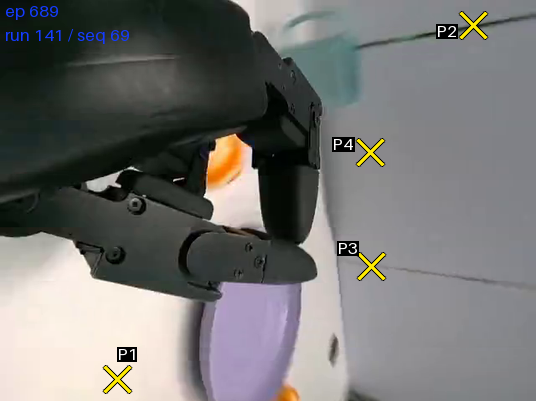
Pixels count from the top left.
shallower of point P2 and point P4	Point P2
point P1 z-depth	214 millimetres
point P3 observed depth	599 millimetres
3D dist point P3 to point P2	398 millimetres
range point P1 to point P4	450 millimetres
